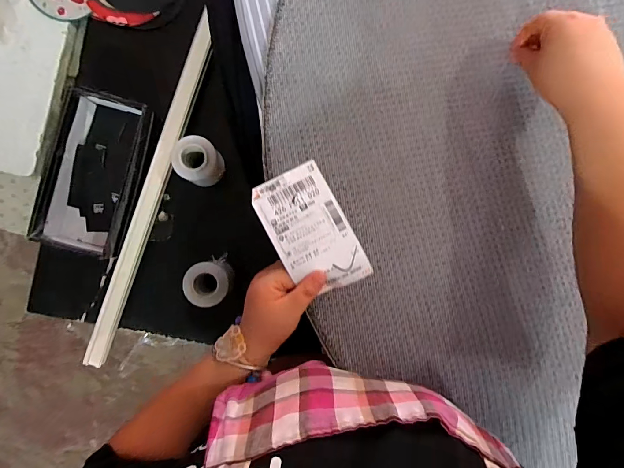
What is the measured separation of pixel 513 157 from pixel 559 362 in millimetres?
215

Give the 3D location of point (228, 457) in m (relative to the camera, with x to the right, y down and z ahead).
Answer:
(-0.059, 0.157, 0.244)

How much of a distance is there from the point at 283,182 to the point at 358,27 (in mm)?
179

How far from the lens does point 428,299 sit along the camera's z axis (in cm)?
35.3

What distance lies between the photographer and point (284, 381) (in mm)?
304

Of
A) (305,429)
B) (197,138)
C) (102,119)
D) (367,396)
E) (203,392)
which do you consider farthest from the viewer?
(102,119)

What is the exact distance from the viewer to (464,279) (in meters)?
0.356

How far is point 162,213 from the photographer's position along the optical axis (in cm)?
52.6

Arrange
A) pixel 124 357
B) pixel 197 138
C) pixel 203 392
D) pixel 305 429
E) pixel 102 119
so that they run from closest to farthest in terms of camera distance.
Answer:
pixel 305 429 < pixel 203 392 < pixel 197 138 < pixel 102 119 < pixel 124 357

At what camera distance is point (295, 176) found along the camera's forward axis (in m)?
0.352

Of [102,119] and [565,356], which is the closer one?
[565,356]

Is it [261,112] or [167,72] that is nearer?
[261,112]

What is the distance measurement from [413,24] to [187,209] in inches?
15.79

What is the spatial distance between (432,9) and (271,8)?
17.0 cm

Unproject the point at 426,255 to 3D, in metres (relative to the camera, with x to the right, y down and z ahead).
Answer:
(0.118, 0.022, 0.358)

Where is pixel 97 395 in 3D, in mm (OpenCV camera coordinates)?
(-819, 614, 1324)

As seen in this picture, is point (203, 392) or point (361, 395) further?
point (203, 392)

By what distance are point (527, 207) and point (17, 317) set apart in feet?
5.229

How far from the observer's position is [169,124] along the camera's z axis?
50.1 centimetres

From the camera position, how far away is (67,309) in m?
0.594

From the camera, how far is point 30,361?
136.8 centimetres

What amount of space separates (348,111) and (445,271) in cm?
19.2

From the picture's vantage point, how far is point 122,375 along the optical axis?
1.274m
